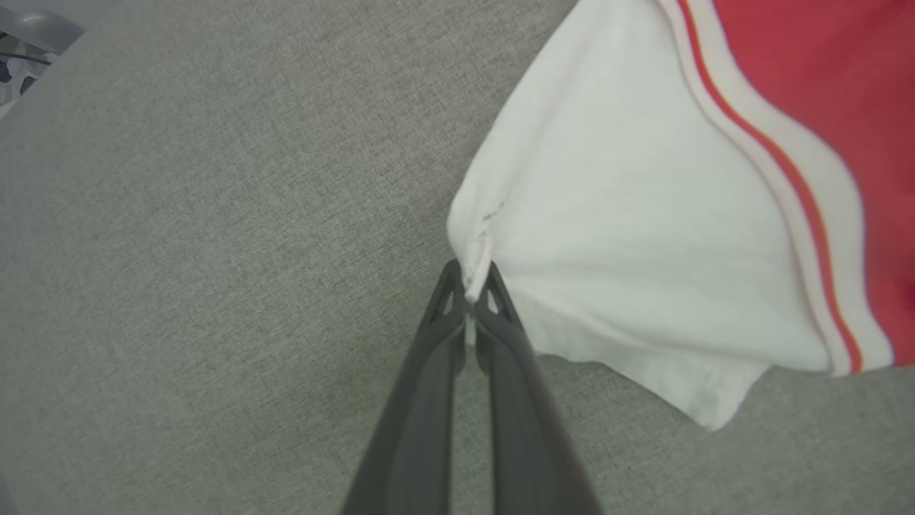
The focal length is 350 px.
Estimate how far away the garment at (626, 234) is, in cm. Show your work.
Physical size ≈ 14.1 cm
Opposite edges: (547, 44), (707, 427)
Apparent size = √((707 − 547)² + (427 − 44)²) = 415 px
Distance from the camera = focal length × physical size / apparent size = 350 × 14.1 / 415 = 11.9 cm
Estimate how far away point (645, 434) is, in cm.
11.6
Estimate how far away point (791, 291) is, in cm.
11.2
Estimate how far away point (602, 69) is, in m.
0.12
